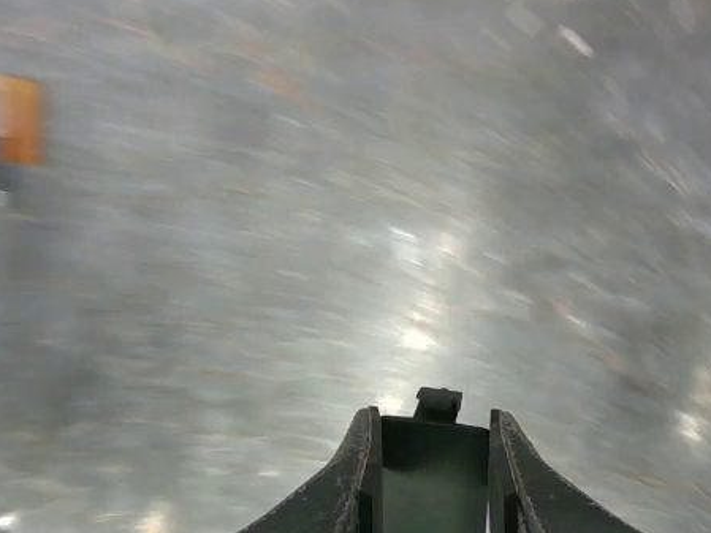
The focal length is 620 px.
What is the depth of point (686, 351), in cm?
23.9
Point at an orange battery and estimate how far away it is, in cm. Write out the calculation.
Position in the image: (16, 97)
Endpoints: (15, 78), (15, 162)
Size in the image = 162 - 78 = 84 px
Actual size ≈ 4.4 cm
Distance from the camera = focal length × actual size / size in the image = 620 × 4.4 / 84 = 32.5 cm
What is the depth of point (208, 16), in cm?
28.9
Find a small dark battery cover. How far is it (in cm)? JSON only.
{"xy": [436, 461], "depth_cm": 14.1}
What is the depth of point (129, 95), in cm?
30.7
